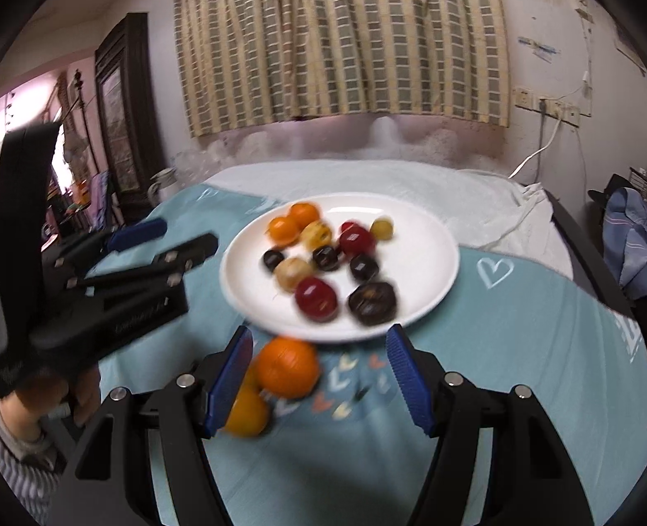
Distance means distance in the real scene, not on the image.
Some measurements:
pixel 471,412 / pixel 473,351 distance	0.139 m
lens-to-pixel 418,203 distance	0.383 m
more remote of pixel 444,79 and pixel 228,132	pixel 228,132
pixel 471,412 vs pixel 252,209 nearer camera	pixel 471,412
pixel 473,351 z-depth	0.169 m
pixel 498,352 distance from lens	0.158 m
